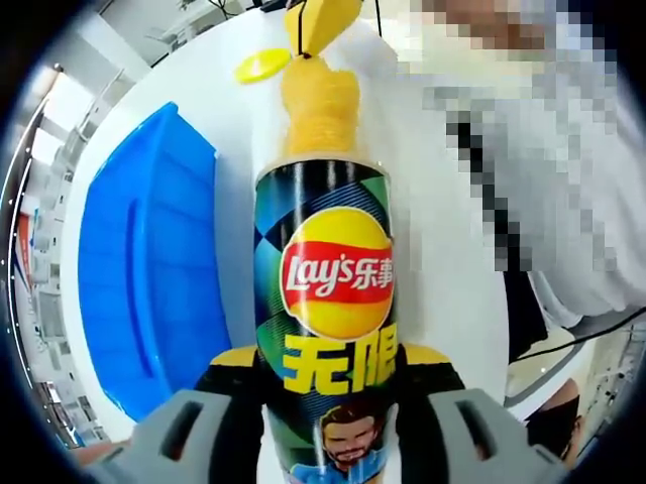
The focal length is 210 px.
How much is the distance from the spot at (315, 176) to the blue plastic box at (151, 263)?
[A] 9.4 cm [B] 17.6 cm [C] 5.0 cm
[A]
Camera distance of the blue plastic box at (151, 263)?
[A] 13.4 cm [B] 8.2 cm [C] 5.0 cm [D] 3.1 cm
[B]
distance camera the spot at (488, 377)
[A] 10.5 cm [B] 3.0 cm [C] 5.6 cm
[A]
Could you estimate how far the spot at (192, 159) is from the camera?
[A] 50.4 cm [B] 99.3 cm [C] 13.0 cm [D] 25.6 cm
[C]
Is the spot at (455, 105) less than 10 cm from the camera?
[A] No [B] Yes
[A]
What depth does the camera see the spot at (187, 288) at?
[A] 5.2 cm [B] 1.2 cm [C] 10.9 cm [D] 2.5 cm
[C]
